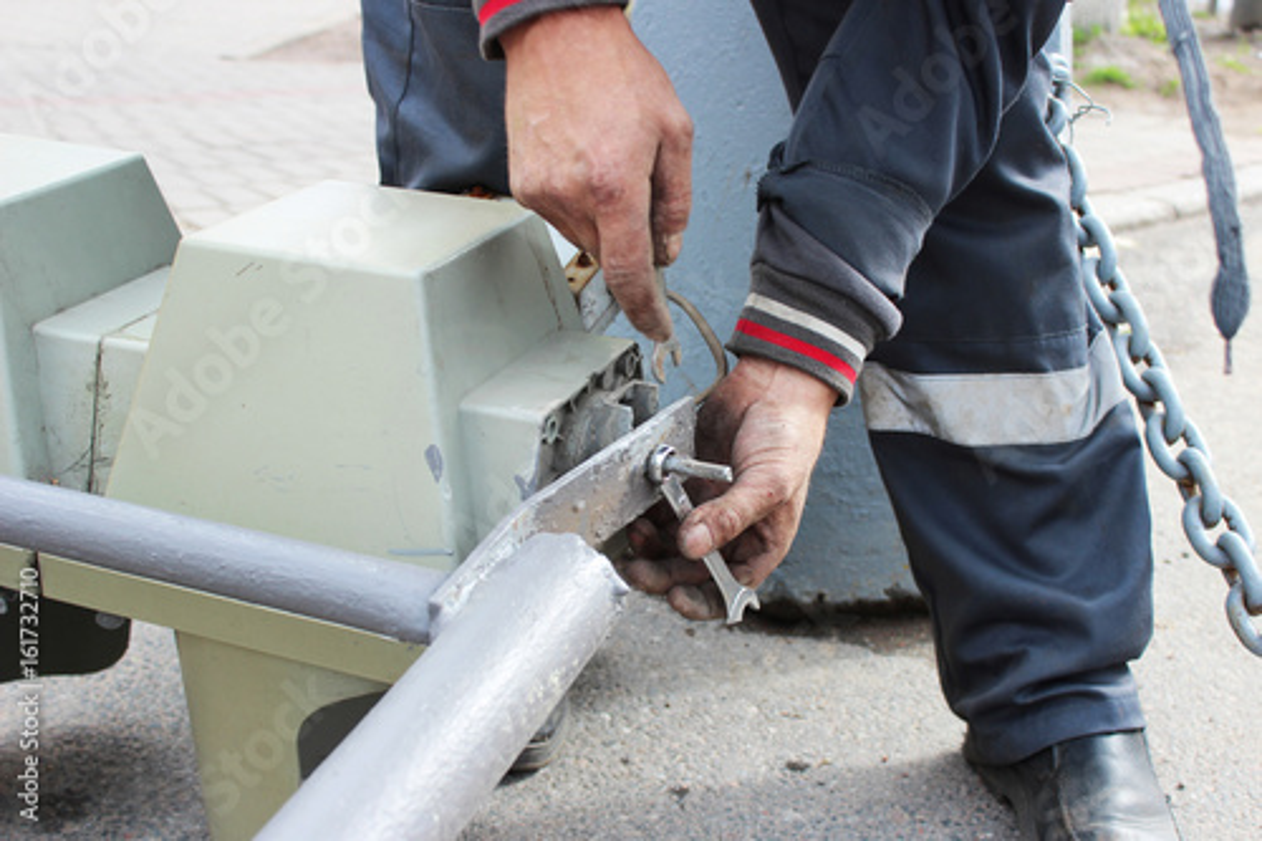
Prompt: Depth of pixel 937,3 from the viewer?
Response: 4.1 ft.

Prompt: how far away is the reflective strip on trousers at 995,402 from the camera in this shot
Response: 4.8 ft.

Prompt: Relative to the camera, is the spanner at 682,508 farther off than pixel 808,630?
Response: No.

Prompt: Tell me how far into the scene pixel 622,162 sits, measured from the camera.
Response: 3.6 ft.

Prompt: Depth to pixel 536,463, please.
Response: 3.6 ft.

